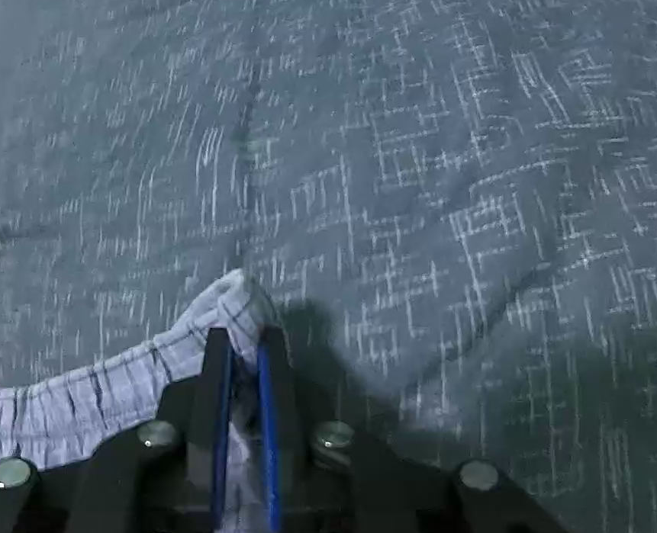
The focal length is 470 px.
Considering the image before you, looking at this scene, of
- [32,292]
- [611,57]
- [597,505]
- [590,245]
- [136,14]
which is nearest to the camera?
[597,505]

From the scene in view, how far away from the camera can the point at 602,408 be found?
0.116m

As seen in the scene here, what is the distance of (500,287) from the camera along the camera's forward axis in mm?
138

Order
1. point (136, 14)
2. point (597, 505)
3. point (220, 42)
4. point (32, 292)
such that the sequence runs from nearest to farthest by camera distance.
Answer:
point (597, 505) → point (32, 292) → point (220, 42) → point (136, 14)

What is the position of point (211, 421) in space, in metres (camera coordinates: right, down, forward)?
(-0.022, 0.031, 0.086)

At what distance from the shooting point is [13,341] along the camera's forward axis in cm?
17.9

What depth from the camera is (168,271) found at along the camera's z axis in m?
0.174

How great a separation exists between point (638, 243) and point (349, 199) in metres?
0.103

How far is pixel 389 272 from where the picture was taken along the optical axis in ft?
0.492

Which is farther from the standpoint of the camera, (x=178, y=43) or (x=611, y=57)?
(x=178, y=43)

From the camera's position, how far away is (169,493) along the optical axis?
2.74 inches

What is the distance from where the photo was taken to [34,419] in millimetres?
148

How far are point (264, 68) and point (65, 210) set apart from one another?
12.3cm

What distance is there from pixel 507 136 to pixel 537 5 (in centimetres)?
8.4

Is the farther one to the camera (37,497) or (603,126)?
(603,126)

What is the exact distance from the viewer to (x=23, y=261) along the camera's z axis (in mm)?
200

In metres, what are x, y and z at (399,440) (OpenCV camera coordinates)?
(0.022, 0.050, 0.129)

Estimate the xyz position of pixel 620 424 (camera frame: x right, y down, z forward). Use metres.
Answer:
(0.088, 0.047, 0.113)

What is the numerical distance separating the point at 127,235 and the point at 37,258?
0.057m

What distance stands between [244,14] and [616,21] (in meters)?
0.201

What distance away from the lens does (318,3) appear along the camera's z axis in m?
0.224

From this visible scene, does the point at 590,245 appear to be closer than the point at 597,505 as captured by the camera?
No

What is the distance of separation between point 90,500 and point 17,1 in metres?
0.587
